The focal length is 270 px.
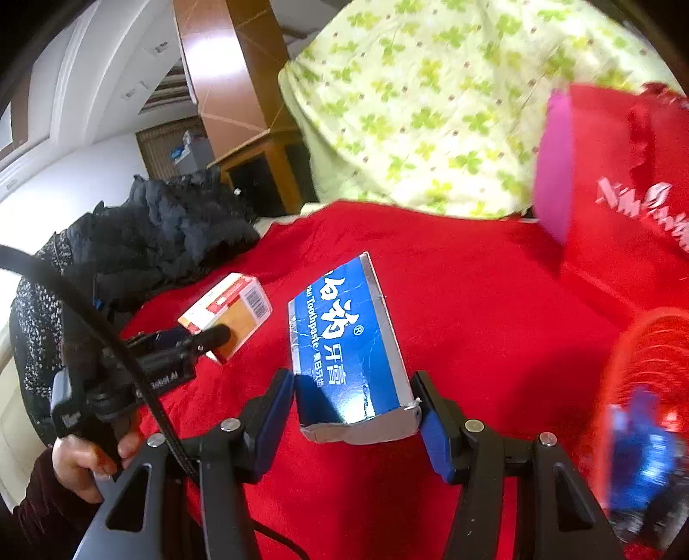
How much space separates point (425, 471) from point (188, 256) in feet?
2.52

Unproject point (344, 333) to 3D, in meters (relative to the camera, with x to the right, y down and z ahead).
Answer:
(-0.002, 0.013, 0.119)

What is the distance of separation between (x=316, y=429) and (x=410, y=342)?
286 mm

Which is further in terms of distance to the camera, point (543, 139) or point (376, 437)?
point (543, 139)

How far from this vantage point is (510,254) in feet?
1.54

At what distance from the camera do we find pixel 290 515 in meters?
0.21

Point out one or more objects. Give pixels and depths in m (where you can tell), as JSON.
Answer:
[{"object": "red mesh basket", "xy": [641, 357]}, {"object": "blue toothpaste box", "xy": [344, 349], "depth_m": 0.114}]

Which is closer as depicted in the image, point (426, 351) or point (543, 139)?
point (426, 351)

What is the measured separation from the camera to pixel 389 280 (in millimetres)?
517

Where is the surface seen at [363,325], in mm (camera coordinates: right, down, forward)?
(6, 9, 117)

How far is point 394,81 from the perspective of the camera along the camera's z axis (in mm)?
736

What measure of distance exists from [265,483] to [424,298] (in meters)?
0.37

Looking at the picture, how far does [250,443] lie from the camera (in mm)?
70

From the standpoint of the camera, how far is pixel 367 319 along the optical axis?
0.12m

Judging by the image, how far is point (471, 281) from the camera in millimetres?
435

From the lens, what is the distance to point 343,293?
13.2cm

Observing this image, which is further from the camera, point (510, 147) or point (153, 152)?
point (153, 152)

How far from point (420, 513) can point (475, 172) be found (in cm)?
93.2
